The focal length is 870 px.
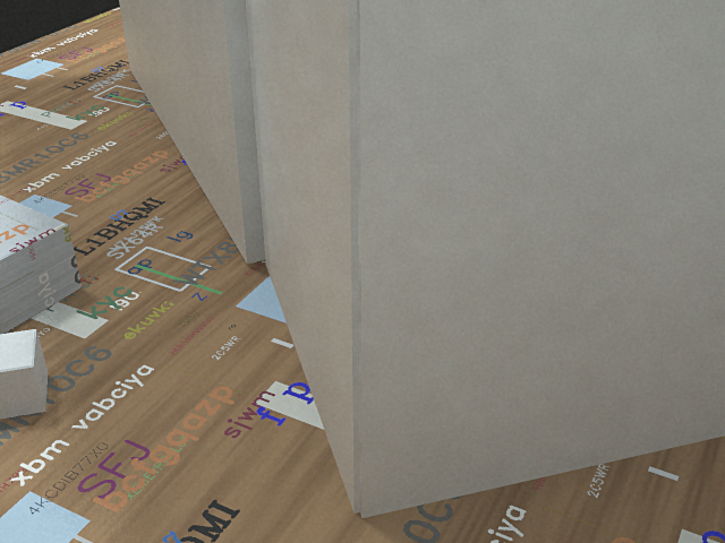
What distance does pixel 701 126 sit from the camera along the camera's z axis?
12.20 inches

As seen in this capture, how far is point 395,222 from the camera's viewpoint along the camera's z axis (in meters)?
0.30

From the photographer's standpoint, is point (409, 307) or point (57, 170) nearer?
point (409, 307)

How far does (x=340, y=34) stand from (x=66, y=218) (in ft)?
1.23

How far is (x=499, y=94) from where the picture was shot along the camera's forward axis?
28.0 centimetres

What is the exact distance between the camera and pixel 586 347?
0.35 m

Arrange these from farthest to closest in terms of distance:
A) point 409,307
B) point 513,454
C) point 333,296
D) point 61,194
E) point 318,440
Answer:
point 61,194
point 318,440
point 513,454
point 333,296
point 409,307

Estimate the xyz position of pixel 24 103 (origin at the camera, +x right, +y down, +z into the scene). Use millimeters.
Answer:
(-291, -145, 751)

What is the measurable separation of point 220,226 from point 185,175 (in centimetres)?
8.1

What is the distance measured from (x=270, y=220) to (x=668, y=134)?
241 mm

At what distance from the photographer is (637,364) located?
0.37 metres

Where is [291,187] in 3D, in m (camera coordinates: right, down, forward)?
(-0.032, -0.039, 0.400)

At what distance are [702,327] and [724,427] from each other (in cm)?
7.0

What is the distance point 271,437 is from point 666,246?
19.9cm

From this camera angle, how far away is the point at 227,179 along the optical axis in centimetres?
53.2

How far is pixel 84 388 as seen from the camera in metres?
0.44

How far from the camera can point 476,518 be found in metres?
0.37

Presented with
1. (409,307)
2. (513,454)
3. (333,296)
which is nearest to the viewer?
(409,307)

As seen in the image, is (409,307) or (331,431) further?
(331,431)

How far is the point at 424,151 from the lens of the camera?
0.28 meters

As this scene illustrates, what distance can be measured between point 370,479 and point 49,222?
0.826 feet

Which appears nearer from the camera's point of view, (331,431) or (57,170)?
(331,431)

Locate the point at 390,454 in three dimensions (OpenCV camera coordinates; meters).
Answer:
(0.011, 0.075, 0.356)
